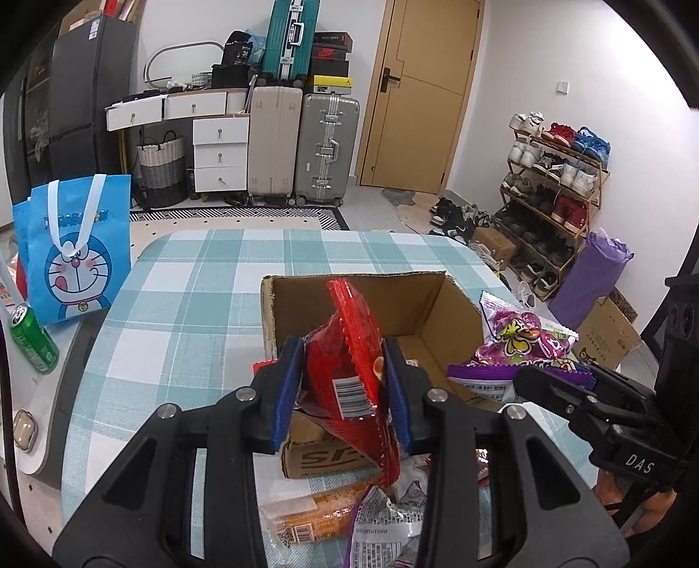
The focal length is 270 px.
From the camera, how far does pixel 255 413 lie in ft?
0.227

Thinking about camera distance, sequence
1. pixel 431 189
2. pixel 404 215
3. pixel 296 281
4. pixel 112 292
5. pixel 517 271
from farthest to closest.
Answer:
pixel 431 189 > pixel 404 215 > pixel 517 271 > pixel 112 292 > pixel 296 281

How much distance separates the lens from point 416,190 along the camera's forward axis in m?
2.931

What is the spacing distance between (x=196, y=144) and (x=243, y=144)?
384 mm

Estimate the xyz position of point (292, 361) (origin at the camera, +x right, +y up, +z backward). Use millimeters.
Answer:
(-18, -33, -95)

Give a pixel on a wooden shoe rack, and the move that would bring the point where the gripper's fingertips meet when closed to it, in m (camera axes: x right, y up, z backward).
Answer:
(559,224), offset (1.498, 0.368, -1.245)

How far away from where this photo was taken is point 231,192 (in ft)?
6.813

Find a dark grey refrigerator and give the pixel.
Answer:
(89, 96)

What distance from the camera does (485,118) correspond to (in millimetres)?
2198

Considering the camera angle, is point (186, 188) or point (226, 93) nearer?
point (226, 93)

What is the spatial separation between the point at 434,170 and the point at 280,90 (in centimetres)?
194.9

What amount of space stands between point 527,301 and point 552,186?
0.915 m

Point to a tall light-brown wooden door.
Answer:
(419, 91)

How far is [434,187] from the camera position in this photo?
2.953 m

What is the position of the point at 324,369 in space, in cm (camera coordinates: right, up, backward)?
(-0.7, -3.9, -10.3)

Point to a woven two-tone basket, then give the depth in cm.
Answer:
[161,168], 170.0 cm

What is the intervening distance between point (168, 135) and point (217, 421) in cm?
261.3

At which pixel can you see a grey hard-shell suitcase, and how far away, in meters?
(327, 148), 1.940 meters

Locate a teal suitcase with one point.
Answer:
(291, 37)

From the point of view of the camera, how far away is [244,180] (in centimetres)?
199.3

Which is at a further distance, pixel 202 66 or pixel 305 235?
pixel 202 66

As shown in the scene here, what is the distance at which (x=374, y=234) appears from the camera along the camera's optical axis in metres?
0.712

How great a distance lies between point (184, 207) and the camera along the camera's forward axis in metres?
1.921
